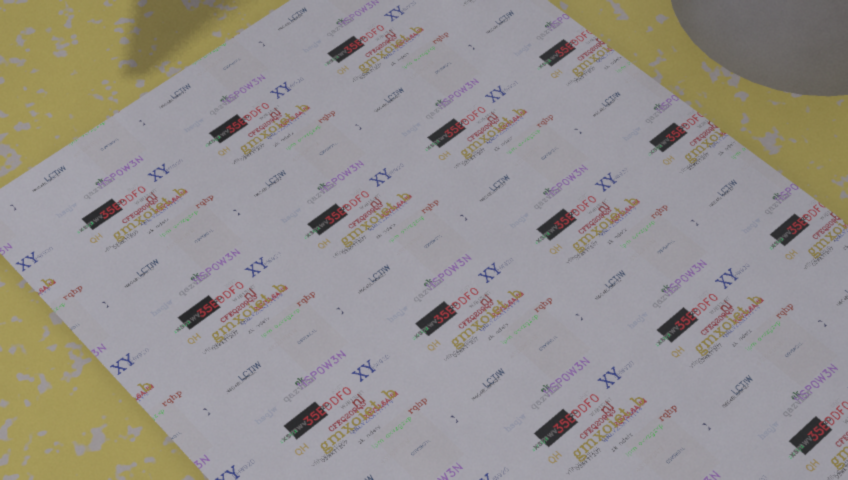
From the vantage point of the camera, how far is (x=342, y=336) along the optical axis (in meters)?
0.496

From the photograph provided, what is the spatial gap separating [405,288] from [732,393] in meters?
0.108

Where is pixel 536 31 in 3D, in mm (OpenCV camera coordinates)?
(41, -75, 569)

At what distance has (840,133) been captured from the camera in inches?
21.27

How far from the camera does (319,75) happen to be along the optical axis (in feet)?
1.837

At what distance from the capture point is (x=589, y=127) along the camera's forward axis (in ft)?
1.779

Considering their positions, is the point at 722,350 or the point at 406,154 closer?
the point at 722,350

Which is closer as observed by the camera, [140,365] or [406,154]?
[140,365]

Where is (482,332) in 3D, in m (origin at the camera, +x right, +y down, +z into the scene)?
(0.018, 0.029, 0.495)

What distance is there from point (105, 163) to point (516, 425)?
0.172 meters

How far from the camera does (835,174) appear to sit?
530 millimetres

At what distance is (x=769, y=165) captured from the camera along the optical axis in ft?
1.750

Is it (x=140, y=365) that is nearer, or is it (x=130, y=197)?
(x=140, y=365)

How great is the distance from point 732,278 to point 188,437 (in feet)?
0.585

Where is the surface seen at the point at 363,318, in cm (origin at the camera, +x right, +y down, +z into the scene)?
(-1.9, 2.5, 50.0)

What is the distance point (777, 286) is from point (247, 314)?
16.9 centimetres

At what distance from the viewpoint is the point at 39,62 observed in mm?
571

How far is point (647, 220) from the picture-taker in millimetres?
519

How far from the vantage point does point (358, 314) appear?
0.501 meters

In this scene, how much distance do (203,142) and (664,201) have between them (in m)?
0.158

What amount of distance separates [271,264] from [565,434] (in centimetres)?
11.2
